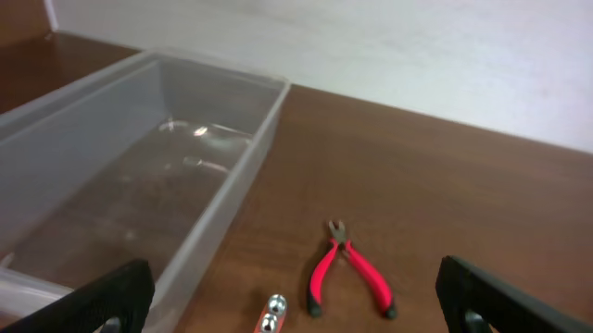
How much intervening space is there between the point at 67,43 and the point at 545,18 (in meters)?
0.872

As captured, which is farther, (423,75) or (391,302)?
(423,75)

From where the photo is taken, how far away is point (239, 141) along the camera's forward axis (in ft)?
1.426

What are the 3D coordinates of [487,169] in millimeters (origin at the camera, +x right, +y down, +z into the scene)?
(319, 5, 502)

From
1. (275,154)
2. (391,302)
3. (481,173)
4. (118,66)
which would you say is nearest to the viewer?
(391,302)

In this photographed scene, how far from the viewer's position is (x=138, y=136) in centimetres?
39.3

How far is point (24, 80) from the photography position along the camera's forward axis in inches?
17.96

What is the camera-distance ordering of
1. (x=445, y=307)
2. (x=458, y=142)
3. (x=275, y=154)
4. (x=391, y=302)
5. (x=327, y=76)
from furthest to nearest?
(x=327, y=76) → (x=458, y=142) → (x=275, y=154) → (x=391, y=302) → (x=445, y=307)

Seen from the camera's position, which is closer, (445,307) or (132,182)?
(445,307)

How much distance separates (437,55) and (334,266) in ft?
1.511

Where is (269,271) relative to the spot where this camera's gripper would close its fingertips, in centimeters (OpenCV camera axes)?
(-2.6, 6.4, 18.7)

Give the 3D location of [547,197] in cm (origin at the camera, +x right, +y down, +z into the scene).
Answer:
(39.4, 4.8, 47.0)

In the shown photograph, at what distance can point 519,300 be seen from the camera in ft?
0.212

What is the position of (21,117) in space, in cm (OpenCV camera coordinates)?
(-21.9, -4.0, 23.6)

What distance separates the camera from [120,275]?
80mm

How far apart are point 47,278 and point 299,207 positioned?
9.35 inches

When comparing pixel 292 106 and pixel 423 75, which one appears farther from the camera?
pixel 423 75

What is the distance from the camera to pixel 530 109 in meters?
0.592

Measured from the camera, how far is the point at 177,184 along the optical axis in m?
0.346

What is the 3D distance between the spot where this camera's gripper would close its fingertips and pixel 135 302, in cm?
4.7

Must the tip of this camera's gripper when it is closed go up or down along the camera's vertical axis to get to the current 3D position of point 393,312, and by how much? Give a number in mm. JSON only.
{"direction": "down", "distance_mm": 96}

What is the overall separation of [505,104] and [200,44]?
2.042ft

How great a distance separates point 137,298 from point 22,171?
247 mm

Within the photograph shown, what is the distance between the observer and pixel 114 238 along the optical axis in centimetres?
27.9

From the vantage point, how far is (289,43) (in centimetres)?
58.1

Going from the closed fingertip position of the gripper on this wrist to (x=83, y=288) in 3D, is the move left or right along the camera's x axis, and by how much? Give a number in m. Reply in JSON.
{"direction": "left", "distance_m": 0.051}

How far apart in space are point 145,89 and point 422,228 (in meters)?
0.389
